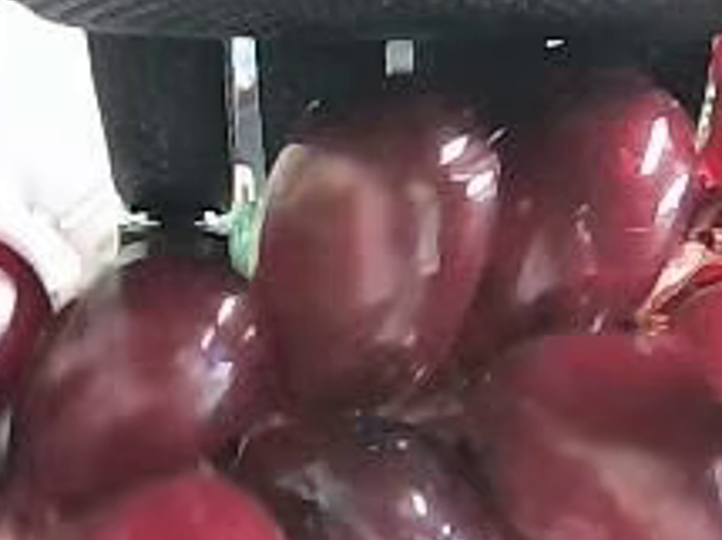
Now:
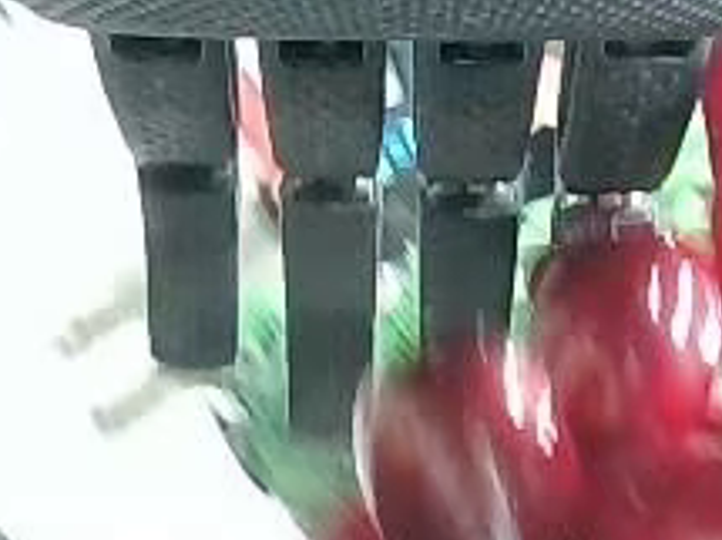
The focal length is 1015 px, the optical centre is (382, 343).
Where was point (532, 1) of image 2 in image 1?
on the gripper
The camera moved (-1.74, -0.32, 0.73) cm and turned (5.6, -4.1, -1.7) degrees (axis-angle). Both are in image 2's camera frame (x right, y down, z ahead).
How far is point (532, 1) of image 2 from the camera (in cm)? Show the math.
Same point in image 1: it moves with the camera, so can't triangulate
Depth ≈ 7.7 cm
